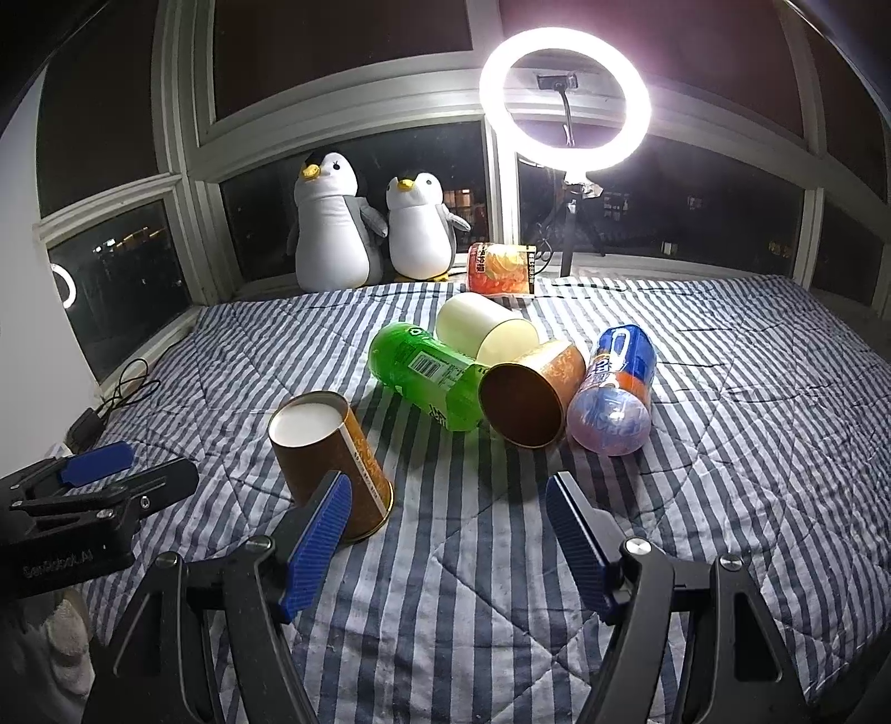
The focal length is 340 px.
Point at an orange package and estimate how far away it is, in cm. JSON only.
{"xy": [502, 268], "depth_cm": 46.2}
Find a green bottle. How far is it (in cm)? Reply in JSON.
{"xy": [429, 373], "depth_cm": 27.5}
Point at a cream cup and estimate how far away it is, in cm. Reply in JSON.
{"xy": [485, 332], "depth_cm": 30.0}
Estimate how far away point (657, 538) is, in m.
0.185
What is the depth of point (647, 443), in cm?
25.6
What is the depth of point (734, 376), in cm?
30.7
